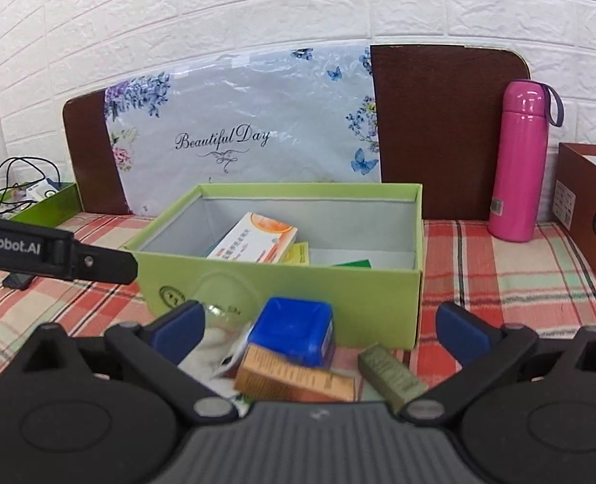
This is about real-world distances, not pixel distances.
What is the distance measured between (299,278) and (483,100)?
339 millimetres

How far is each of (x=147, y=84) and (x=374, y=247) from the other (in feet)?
1.481

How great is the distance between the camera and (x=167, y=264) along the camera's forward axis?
319 millimetres

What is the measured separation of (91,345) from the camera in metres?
0.081

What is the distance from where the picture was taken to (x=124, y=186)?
2.122 ft

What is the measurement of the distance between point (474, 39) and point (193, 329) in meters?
0.478

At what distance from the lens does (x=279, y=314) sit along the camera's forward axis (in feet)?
0.910

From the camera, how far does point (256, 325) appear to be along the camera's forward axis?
0.271 m

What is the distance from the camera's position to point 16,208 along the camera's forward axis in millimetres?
647

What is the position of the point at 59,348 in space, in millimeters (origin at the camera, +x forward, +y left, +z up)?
(71, 58, -27)

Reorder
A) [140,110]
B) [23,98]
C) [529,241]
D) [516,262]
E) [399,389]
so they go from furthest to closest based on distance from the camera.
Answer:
[23,98] > [140,110] > [529,241] > [516,262] > [399,389]

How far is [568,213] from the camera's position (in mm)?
378

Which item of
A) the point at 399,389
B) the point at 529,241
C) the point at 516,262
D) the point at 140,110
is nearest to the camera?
the point at 399,389

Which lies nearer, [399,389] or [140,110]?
[399,389]

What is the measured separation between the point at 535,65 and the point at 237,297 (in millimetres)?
470

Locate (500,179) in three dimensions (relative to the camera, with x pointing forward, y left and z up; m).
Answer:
(0.390, -0.248, 0.073)

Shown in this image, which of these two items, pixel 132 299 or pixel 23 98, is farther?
pixel 23 98

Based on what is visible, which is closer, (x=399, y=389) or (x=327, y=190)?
(x=399, y=389)

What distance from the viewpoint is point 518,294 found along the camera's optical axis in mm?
318

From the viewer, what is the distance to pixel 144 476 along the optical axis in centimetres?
4.0

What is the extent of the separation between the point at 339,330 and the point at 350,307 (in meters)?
0.030

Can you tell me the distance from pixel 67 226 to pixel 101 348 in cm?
73.0

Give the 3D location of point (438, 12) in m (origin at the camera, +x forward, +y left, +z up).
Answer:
(0.381, -0.183, 0.300)
